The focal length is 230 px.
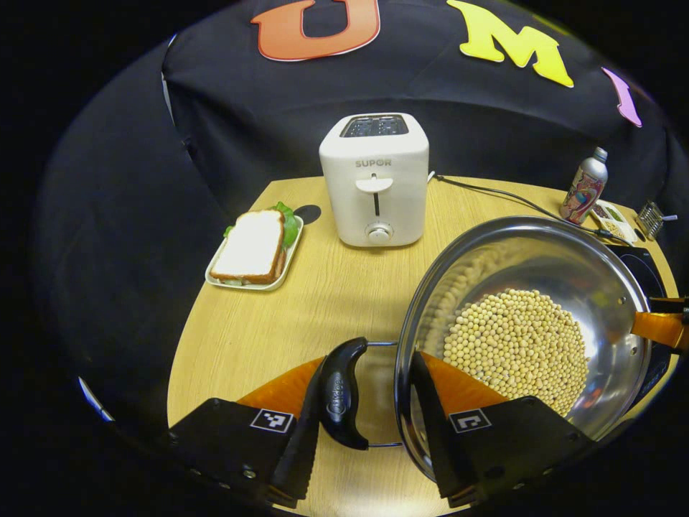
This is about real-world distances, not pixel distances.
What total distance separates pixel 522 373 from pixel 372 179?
0.240 meters

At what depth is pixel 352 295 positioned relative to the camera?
25.1 cm

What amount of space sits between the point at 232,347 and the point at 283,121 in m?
0.486

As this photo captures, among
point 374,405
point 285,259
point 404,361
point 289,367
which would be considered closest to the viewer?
point 404,361

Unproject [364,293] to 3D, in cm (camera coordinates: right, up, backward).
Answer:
(2.1, -4.4, -25.2)

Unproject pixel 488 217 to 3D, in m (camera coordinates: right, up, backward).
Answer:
(0.226, 0.075, -0.307)

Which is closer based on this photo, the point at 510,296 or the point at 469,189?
the point at 510,296

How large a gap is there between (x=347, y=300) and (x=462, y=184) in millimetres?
326

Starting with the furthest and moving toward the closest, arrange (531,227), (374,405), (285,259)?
(285,259), (374,405), (531,227)

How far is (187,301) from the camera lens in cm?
56.3

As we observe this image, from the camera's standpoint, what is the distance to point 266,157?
1.596ft

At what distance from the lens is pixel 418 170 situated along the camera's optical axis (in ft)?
0.665

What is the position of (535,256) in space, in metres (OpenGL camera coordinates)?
(0.167, 0.003, -0.152)

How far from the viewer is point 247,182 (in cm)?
54.6

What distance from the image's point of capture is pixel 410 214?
9.73 inches

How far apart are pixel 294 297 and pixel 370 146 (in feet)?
0.647

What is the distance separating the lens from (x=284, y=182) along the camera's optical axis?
17.62 inches

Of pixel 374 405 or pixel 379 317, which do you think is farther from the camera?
pixel 379 317

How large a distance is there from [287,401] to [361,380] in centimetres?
13.2

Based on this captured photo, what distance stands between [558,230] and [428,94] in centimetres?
40.0

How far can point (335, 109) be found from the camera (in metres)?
0.381

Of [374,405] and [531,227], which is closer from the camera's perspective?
[531,227]

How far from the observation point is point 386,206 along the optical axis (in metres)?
0.236
